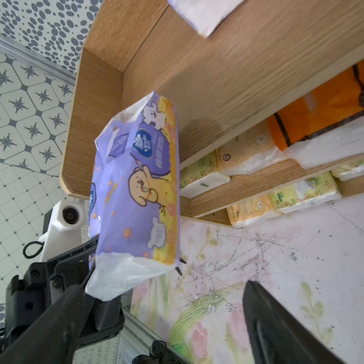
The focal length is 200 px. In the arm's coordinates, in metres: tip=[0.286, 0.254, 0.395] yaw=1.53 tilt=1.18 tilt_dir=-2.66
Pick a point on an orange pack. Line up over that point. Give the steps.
Orange pack: pixel (339, 103)
Where the gripper would land: (354, 291)
Error right in the picture ≈ 0.081 m (measured parallel to the ground, though from here the point appears left of the landing spot)
Error up in the picture ≈ 0.135 m
Picture right, in the arm's axes = (cos(yaw), sin(yaw)) = (cos(1.53), sin(1.53)) = (0.041, 0.999)
Picture up, in the arm's axes = (-sin(yaw), cos(yaw)) = (-0.999, 0.041)
Move = error right × picture right + error up × picture up = 0.081 × (0.041, 0.999) + 0.135 × (-0.999, 0.041) = (-0.132, 0.086) m
New position = tip + move = (0.286, 0.254) + (-0.132, 0.086) = (0.154, 0.340) m
Distance to move = √((-0.132)² + 0.086²) = 0.158 m
Already lined up (within 0.02 m)? 0.158 ≥ 0.02, so no
